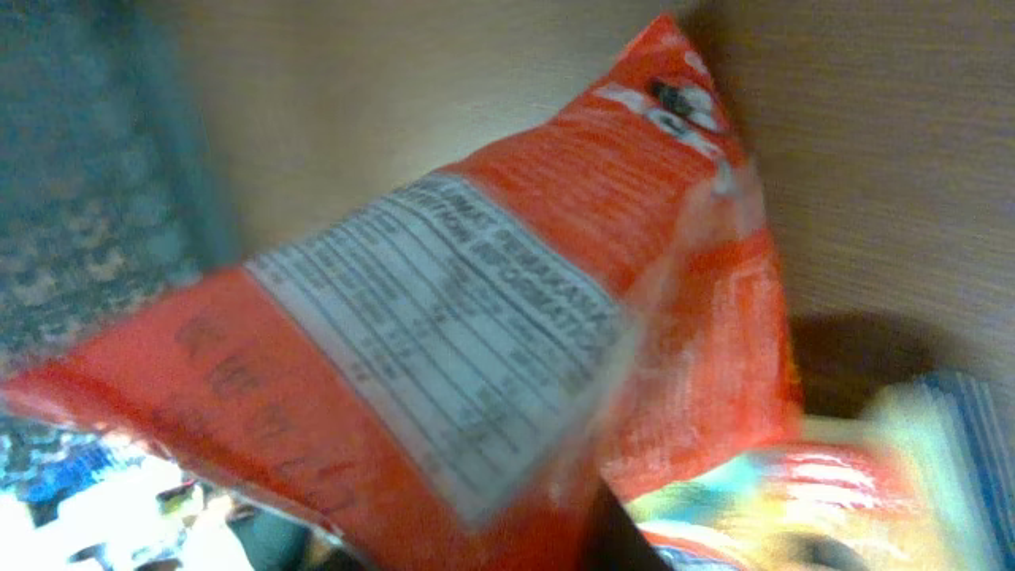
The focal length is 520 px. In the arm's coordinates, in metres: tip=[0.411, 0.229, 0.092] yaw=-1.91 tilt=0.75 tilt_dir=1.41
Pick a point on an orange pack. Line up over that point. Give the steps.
Orange pack: pixel (375, 375)
Spot straight below the gripper: (727, 271)
Gap right in the picture ≈ -0.008 m
Gap up in the picture ≈ 0.030 m, after correcting for the viewing angle (in raw pixels, the point is below the landing spot)
Picture right, in the arm's axes = (cos(yaw), sin(yaw)) = (cos(-1.91), sin(-1.91)) = (-0.333, -0.943)
Picture up, in the arm's axes = (-sin(yaw), cos(yaw)) = (0.943, -0.333)
Move = gap right × picture right + gap up × picture up = -0.008 × (-0.333, -0.943) + 0.030 × (0.943, -0.333) = (0.031, -0.002) m
Goal = tip + move = (0.411, 0.229) + (0.031, -0.002) = (0.442, 0.227) m
Distance to move = √(0.031² + (-0.002)²) = 0.031 m
Already lined up (within 0.02 m)? 0.031 ≥ 0.02, so no
